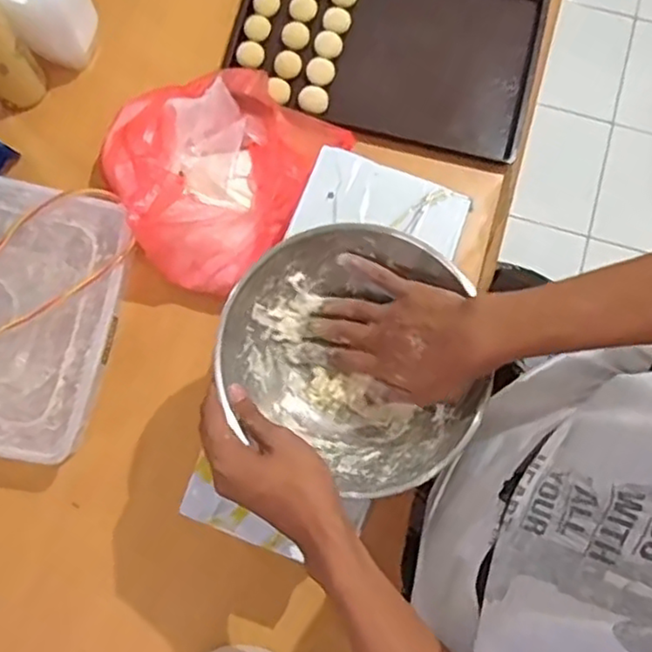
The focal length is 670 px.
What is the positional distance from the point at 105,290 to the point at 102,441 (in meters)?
0.167

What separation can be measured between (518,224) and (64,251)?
1153mm

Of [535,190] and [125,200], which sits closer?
[125,200]

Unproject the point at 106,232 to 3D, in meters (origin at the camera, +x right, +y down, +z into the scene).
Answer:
(-0.235, -0.101, 0.718)

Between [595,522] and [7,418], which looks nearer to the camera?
[595,522]

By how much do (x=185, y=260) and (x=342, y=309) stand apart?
0.703 feet

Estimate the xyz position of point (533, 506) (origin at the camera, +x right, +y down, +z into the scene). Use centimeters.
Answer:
(12.6, 11.0, 40.6)

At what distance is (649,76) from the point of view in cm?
166.2

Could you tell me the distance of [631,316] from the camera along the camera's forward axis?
0.419 metres

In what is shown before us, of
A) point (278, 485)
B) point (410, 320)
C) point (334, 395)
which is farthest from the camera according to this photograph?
point (334, 395)

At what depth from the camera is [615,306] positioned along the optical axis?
423 millimetres

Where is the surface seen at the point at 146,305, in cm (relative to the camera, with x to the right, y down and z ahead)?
(-20.6, -2.4, 76.9)

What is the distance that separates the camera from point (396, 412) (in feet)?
1.964

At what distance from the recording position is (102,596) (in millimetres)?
710

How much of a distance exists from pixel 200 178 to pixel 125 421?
28.7cm

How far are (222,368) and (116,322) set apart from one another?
25.2cm

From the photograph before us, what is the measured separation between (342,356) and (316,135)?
0.925ft

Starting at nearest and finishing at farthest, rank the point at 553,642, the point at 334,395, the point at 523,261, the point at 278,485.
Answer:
the point at 553,642 < the point at 278,485 < the point at 334,395 < the point at 523,261

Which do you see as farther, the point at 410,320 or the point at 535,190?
the point at 535,190

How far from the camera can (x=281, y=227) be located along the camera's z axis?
702mm

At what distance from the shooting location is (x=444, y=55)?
86.4 cm

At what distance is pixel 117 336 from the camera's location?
2.456 ft

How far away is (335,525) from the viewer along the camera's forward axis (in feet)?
1.507
